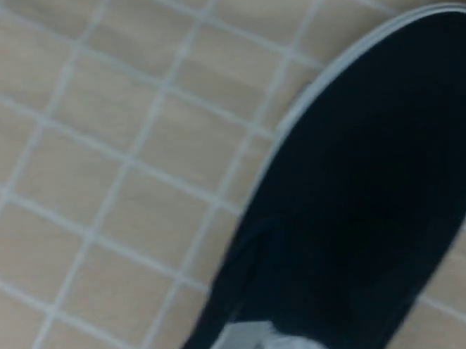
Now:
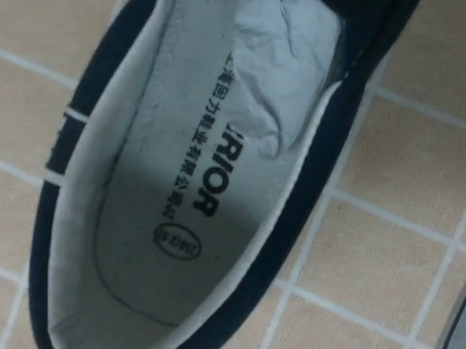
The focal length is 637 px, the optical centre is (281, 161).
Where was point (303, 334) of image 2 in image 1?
out of view
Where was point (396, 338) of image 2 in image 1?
out of view
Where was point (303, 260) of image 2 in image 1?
out of view
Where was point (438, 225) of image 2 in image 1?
out of view
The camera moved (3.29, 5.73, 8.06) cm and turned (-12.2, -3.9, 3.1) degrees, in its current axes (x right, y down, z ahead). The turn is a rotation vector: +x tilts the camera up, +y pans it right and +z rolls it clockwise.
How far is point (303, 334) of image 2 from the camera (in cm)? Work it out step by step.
Same point in image 1: out of view, so can't triangulate
Depth: about 24.6 cm
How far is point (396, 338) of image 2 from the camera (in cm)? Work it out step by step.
Same point in image 1: out of view, so can't triangulate
Depth: about 24.2 cm
